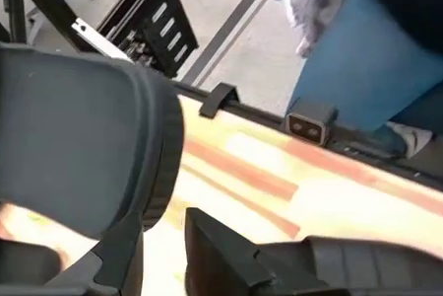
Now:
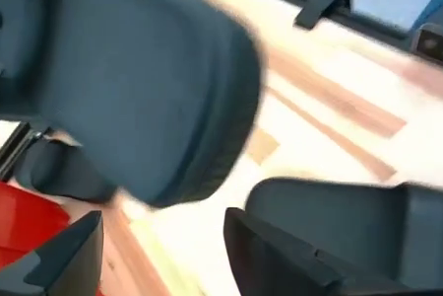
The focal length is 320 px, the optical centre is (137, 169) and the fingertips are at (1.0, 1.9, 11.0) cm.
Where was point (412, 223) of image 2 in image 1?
[319, 268]
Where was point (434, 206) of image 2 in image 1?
[332, 253]
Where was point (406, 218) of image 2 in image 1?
[315, 266]
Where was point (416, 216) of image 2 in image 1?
[321, 262]
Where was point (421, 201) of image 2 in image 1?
[321, 249]
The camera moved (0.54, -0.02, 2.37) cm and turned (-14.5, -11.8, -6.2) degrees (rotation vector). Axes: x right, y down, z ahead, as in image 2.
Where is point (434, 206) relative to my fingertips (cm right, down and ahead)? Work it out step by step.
Match in image 1: (332, 253)
Lens distortion: small, but there's too little parallax to triangulate reliably
Estimated depth: about 23.9 cm
Right of the camera: about 22.6 cm
Down from the camera: about 2.8 cm
From the fingertips = (right, down, depth) - fingertips = (22.6, 2.8, 23.9) - (1.0, 1.9, 11.0) = (21.6, 0.9, 12.9) cm
Would the fingertips close on that exact spot? no
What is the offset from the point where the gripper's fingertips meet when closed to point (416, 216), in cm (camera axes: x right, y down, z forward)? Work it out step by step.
Match in image 1: (321, 262)
Lens distortion: small, but there's too little parallax to triangulate reliably
Estimated depth: about 24.1 cm
Right of the camera: about 21.4 cm
Down from the camera: about 3.6 cm
From the fingertips = (right, down, depth) - fingertips = (21.4, 3.6, 24.1) - (1.0, 1.9, 11.0) = (20.4, 1.7, 13.1) cm
Would the fingertips close on that exact spot? no
